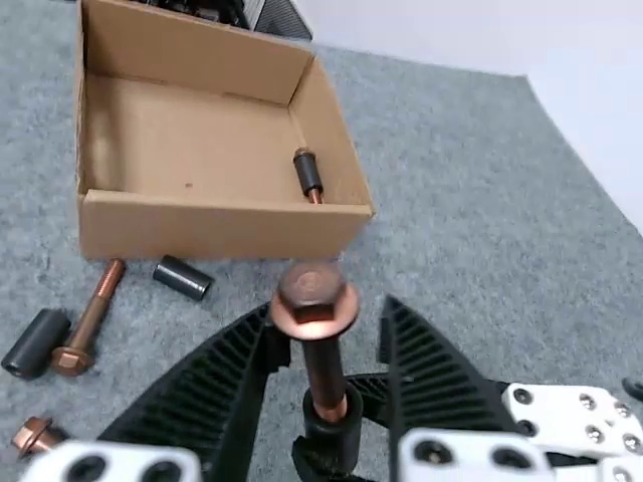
Need depth of the point at x=379, y=198 from the camera.
Options: 680 millimetres | 440 millimetres
Answer: 440 millimetres
Which of the two, the point at x=512, y=15 or the point at x=280, y=133, is further from the camera?
Options: the point at x=512, y=15 | the point at x=280, y=133
Answer: the point at x=512, y=15
For this image, is the point at x=537, y=37 less than 900 millimetres away from the camera?
Options: No | Yes
Answer: Yes
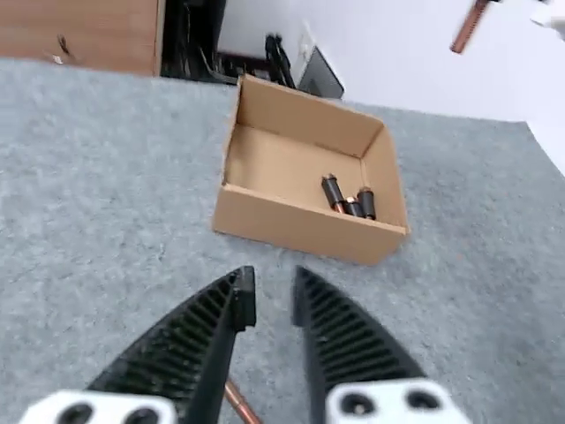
Need depth of the point at x=64, y=253 from the camera.
Options: 355 millimetres | 218 millimetres
Answer: 355 millimetres
Which of the two, the point at x=80, y=369 or the point at x=320, y=170, is further from the camera?
Options: the point at x=320, y=170 | the point at x=80, y=369
Answer: the point at x=320, y=170
For this image, is the point at x=315, y=169 less than 280 millimetres away from the camera?
Options: No | Yes
Answer: No
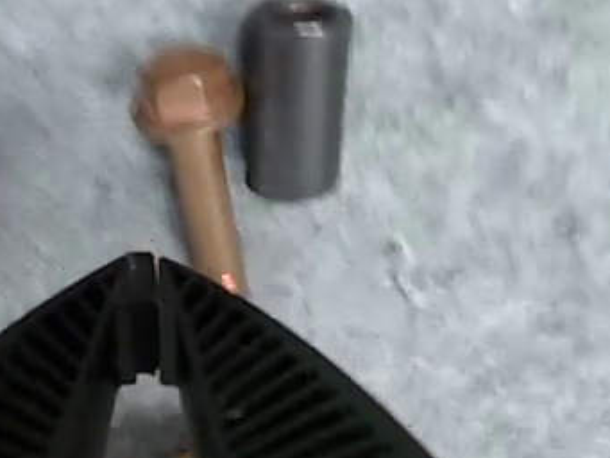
Need depth of the point at x=140, y=74 from the camera.
Options: 151 millimetres | 297 millimetres
Answer: 151 millimetres
Which of the two, the point at x=262, y=374 or the point at x=603, y=344, is further from the camera?
Options: the point at x=262, y=374 | the point at x=603, y=344
Answer: the point at x=603, y=344
For this image, is the point at x=118, y=419 less than 300 millimetres away from the camera?
Options: No | Yes
Answer: Yes
